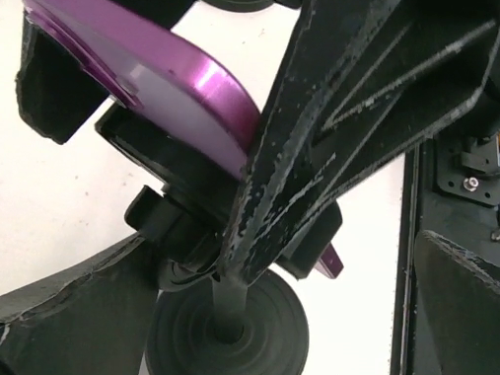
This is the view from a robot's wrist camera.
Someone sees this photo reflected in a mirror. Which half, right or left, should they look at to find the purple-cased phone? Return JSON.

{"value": "right"}

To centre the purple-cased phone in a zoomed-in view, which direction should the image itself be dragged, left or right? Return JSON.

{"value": "right"}

